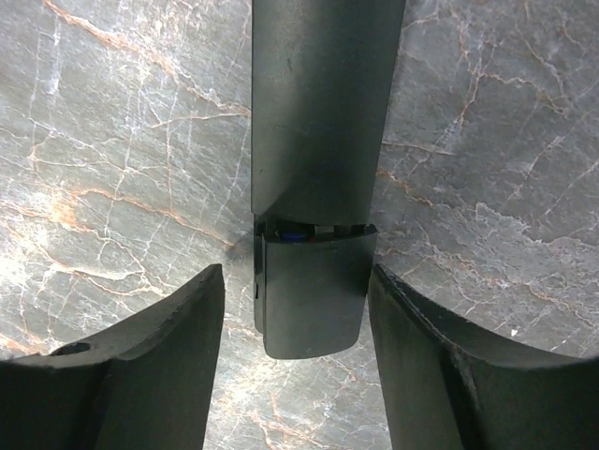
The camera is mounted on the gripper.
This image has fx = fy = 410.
The z-distance from the camera to point column 182, row 259 is 15.8 cm.
The camera sees point column 7, row 101 at a depth of 13.3 cm.
Point column 532, row 289 and point column 153, row 235 are 14.3 cm apart.
The distance between the lens and point column 333, row 129 is 11.2 cm.
Point column 532, row 289 lies at roughly 14.8 cm from the camera.
